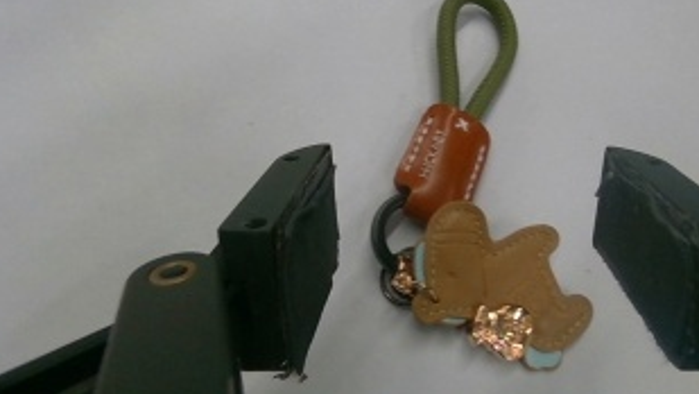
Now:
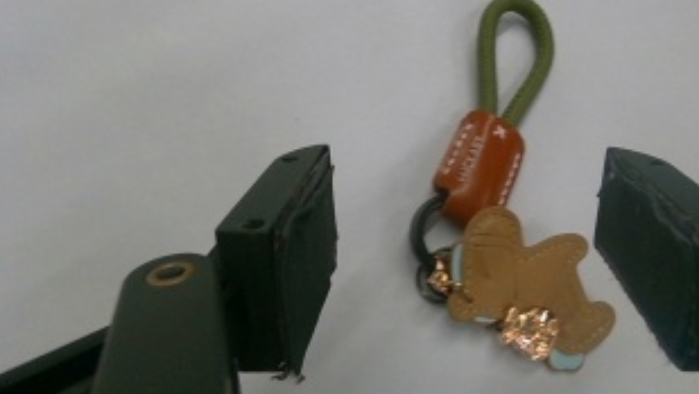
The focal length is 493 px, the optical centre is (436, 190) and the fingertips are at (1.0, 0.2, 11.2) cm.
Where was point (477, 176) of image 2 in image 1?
[439, 171]
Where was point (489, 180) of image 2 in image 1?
[453, 174]
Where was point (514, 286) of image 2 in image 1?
[482, 283]
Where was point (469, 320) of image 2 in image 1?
[436, 322]
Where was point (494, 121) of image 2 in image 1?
[456, 114]
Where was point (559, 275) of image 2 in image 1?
[530, 269]
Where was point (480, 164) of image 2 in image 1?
[443, 158]
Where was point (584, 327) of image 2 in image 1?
[560, 322]
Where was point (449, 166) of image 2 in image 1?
[410, 163]
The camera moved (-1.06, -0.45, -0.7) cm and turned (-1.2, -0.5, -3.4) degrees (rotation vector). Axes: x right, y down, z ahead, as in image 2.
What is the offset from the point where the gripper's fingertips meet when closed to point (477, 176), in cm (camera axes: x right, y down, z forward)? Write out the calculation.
Match in image 1: (439, 171)
Lens distortion: small
Corrected for the turn = (439, 171) rotated by (1.2, 0.5, 3.4) degrees = (445, 161)
Disparity in x = 445 - 477 = -32 px
Pixels from centre = 445 - 436 = 9 px
Depth = (focal length * move right - pixels from centre * move ahead) / disparity = (493 * (-1.06) - 9 * (-0.7)) / (-32) = (-522.58 - (-6.3)) / (-32) = -516.28 / (-32) = 16.1 cm
Right of the camera = (x - centre x) * depth / focal length = (477 - 436) * 16.1 / 493 = 1.3 cm
Down from the camera = (y - centre y) * depth / focal length = (176 - 190) * 16.1 / 493 = -0.5 cm
Offset = (right, down, depth) - fingertips = (1.3, -0.5, 16.1) - (1.0, 0.2, 11.2) = (0.3, -0.7, 4.9) cm
If I closed now, would that point be between the fingertips? no
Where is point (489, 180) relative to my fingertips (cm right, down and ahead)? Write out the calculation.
Match in image 1: (453, 174)
Lens distortion: small
Corrected for the turn = (453, 174) rotated by (1.2, 0.5, 3.4) degrees = (459, 165)
Disparity in x = 459 - 489 = -30 px
Pixels from centre = 459 - 436 = 23 px
Depth = (focal length * move right - pixels from centre * move ahead) / disparity = (493 * (-1.06) - 23 * (-0.7)) / (-30) = (-522.58 - (-16.1)) / (-30) = -506.48 / (-30) = 16.9 cm
Right of the camera = (x - centre x) * depth / focal length = (489 - 436) * 16.9 / 493 = 1.8 cm
Down from the camera = (y - centre y) * depth / focal length = (180 - 190) * 16.9 / 493 = -0.3 cm
Offset = (right, down, depth) - fingertips = (1.8, -0.3, 16.9) - (1.0, 0.2, 11.2) = (0.8, -0.5, 5.7) cm
If I closed now, would that point be between the fingertips? no
